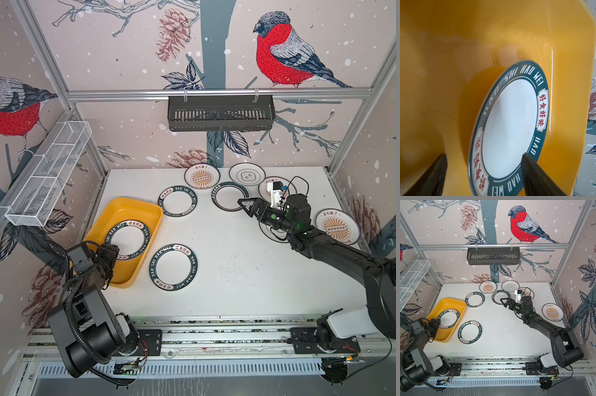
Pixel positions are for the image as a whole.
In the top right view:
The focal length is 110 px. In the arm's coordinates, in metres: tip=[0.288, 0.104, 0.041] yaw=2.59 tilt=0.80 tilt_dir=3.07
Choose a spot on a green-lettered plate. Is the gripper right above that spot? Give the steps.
Green-lettered plate: at (510, 122)
Where the gripper would land: (475, 154)
Error right in the picture ≈ 0.064 m
Error up in the picture ≈ 0.010 m
Picture right, in the arm's axes = (cos(yaw), sin(yaw)) = (cos(2.59), sin(2.59)) = (-0.852, 0.524)
Picture up, in the arm's axes = (-sin(yaw), cos(yaw)) = (-0.524, -0.852)
Move = error right * picture right + error up * picture up = 0.064 * (-0.852, 0.524) + 0.010 * (-0.524, -0.852) = (-0.060, 0.025) m
Target = tip + move = (0.288, 0.104) + (-0.060, 0.025) = (0.228, 0.129) m
Distance to move = sqrt((-0.060)^2 + 0.025^2) = 0.065 m
Lined up (within 0.02 m)? 0.065 >= 0.02, so no
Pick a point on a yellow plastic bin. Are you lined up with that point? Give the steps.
Yellow plastic bin: at (412, 67)
Where the gripper would land: (475, 154)
Error right in the picture ≈ -0.041 m
Error up in the picture ≈ 0.071 m
Picture right, in the arm's axes = (cos(yaw), sin(yaw)) = (cos(2.59), sin(2.59)) = (-0.852, 0.524)
Picture up, in the arm's axes = (-sin(yaw), cos(yaw)) = (-0.524, -0.852)
Move = error right * picture right + error up * picture up = -0.041 * (-0.852, 0.524) + 0.071 * (-0.524, -0.852) = (-0.002, -0.082) m
Target = tip + move = (0.288, 0.104) + (-0.002, -0.082) = (0.286, 0.022) m
Distance to move = sqrt((-0.002)^2 + (-0.082)^2) = 0.082 m
Lined up (within 0.02 m)? 0.082 >= 0.02, so no
